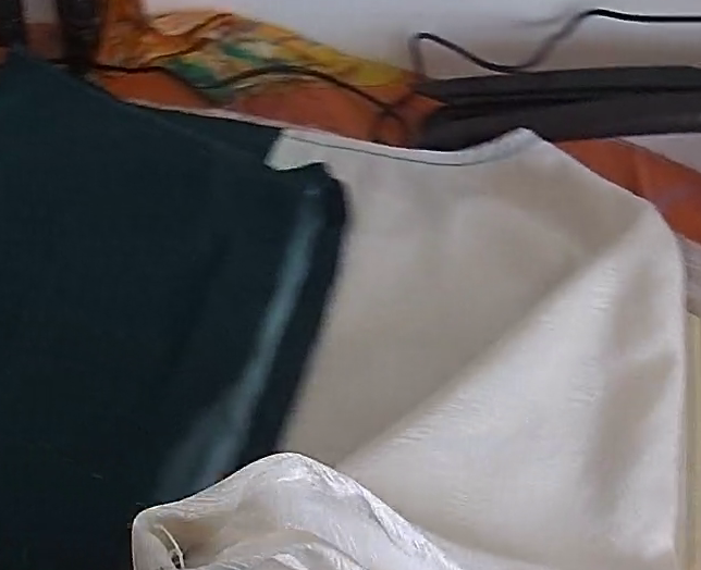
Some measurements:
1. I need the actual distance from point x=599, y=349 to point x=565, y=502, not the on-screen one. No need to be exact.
Approx. 6 centimetres.
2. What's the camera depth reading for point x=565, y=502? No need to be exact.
Approx. 18 centimetres.
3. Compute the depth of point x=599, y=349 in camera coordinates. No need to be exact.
Approx. 22 centimetres.
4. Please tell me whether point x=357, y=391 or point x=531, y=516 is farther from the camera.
Point x=357, y=391.
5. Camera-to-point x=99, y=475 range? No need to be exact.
Approx. 17 centimetres.
